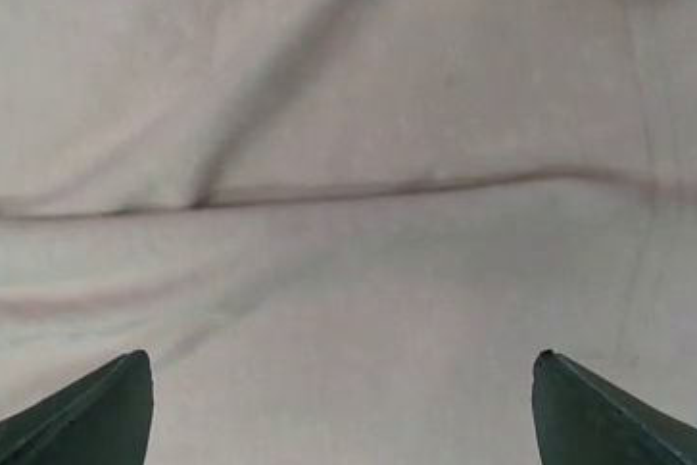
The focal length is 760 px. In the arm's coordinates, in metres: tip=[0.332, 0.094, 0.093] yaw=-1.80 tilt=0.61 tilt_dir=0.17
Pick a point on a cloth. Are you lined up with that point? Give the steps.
Cloth: pixel (352, 108)
Spot straight below the gripper: (414, 256)
Gap right in the image ≈ -0.019 m
Gap up in the image ≈ 0.043 m
Image right, in the arm's axes = (cos(yaw), sin(yaw)) = (cos(-1.80), sin(-1.80)) = (-0.227, -0.974)
Image up, in the arm's axes = (-sin(yaw), cos(yaw)) = (0.974, -0.227)
Move = gap right * image right + gap up * image up = -0.019 * (-0.227, -0.974) + 0.043 * (0.974, -0.227) = (0.046, 0.009) m
Target = tip + move = (0.332, 0.094) + (0.046, 0.009) = (0.378, 0.103) m
Length of the move = sqrt(0.046^2 + 0.009^2) = 0.047 m
Lined up (within 0.02 m)? 0.047 >= 0.02, so no
